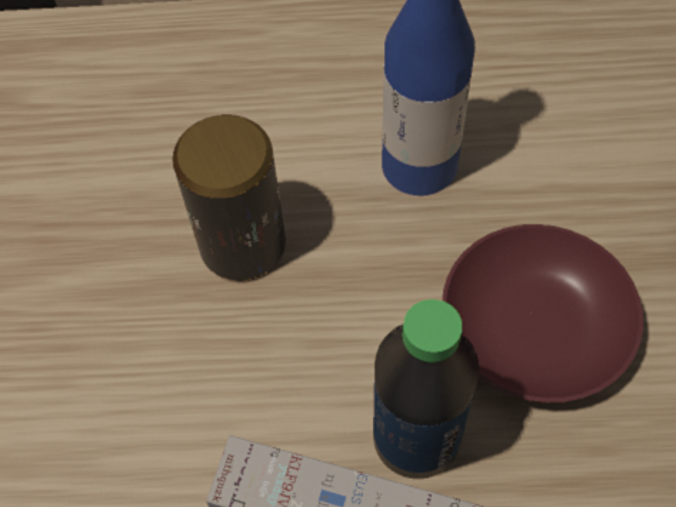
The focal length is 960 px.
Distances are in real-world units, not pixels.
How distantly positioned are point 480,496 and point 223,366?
19.8 centimetres

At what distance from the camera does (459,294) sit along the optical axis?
26.82 inches

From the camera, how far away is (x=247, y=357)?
2.229 feet

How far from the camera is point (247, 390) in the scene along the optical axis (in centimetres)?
66.7

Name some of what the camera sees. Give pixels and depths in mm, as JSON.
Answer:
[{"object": "bottle", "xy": [423, 390], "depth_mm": 516}, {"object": "bowl", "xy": [546, 312], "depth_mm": 687}]

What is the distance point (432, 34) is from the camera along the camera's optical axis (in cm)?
60.2

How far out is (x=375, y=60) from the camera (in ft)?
2.660

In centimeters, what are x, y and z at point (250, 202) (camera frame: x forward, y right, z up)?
(62.1, -5.7, 3.3)

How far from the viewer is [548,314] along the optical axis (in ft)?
2.250

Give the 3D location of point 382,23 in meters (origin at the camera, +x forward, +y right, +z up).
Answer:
(0.831, 0.038, 0.199)

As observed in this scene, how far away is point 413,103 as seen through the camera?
0.647 m

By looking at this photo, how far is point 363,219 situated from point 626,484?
0.267m

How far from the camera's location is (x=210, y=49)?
0.822m
